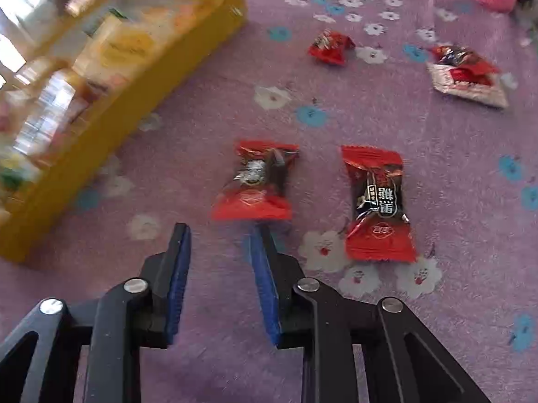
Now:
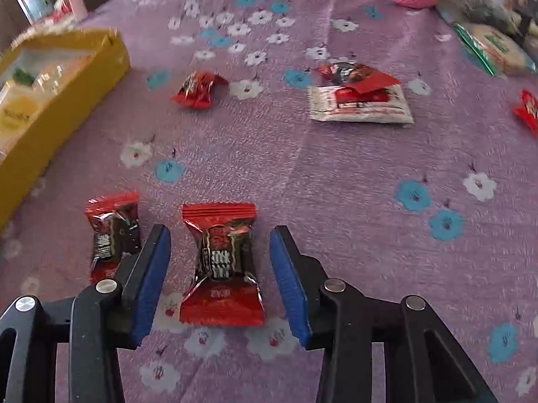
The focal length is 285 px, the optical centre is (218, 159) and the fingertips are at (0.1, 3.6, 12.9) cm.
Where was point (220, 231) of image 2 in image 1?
[380, 171]
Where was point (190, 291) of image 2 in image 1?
[355, 227]
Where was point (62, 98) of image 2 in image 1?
[184, 36]
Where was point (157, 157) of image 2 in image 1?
[297, 102]
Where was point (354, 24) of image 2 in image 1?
[453, 15]
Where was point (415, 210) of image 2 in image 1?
[512, 181]
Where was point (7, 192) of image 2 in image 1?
[115, 126]
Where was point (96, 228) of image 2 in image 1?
[248, 165]
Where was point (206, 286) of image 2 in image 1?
[370, 221]
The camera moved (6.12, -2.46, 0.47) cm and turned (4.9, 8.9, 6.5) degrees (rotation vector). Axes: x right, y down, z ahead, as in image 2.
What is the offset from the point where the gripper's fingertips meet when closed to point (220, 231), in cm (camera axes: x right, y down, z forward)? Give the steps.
Same point in image 1: (380, 171)
Lens distortion: too large to triangulate
Depth ≈ 13.3 cm
Right of the camera = (x - centre x) × depth / focal length = (220 - 218) × 13.3 / 285 = 0.1 cm
Down from the camera = (y - centre y) × depth / focal length = (231 - 159) × 13.3 / 285 = 3.4 cm
From the fingertips = (right, down, depth) - fingertips = (0.1, 3.4, 13.3) - (0.1, 3.6, 12.9) = (0.0, -0.2, 0.4) cm
If I closed now, would that point be between the fingertips? yes
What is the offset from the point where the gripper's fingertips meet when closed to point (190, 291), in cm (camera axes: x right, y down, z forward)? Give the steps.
Same point in image 1: (355, 227)
Lens distortion: too large to triangulate
Depth ≈ 12.0 cm
Right of the camera ≈ -1.3 cm
Down from the camera ≈ 6.1 cm
From the fingertips = (right, down, depth) - fingertips = (-1.3, 6.1, 12.0) - (0.1, 3.6, 12.9) = (-1.4, 2.5, -0.9) cm
If I closed now, would that point be between the fingertips? no
